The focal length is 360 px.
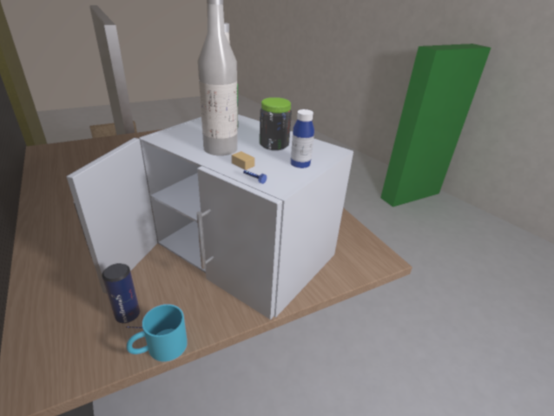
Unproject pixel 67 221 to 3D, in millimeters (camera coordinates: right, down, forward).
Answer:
(-625, 42, 1062)

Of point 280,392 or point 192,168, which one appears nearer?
point 192,168

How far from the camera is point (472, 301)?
2.135m

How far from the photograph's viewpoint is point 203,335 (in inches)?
29.94

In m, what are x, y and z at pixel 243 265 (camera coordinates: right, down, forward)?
(-0.073, 0.124, 0.771)

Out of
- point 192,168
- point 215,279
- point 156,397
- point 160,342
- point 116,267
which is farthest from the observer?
point 156,397

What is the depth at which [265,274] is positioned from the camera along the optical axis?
738mm

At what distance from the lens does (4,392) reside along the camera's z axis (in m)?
0.640

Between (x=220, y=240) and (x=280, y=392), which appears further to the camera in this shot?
(x=280, y=392)

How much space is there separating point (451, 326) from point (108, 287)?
1879 mm

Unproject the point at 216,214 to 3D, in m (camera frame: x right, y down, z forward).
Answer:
(-0.127, 0.013, 0.750)

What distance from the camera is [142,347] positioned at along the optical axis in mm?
703

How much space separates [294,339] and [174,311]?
4.114 feet

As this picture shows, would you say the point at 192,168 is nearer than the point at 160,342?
No

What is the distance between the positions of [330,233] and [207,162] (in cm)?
36.1

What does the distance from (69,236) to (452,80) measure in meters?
2.545

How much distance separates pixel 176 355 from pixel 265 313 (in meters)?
0.204

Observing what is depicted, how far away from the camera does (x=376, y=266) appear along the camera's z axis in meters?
0.971

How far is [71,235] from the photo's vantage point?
1.010 m

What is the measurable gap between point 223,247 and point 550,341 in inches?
80.81

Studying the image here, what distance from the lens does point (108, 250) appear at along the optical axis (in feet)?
2.651

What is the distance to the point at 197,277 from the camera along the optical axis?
0.901 meters

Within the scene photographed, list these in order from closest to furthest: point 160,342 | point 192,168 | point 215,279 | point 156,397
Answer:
point 160,342 < point 215,279 < point 192,168 < point 156,397
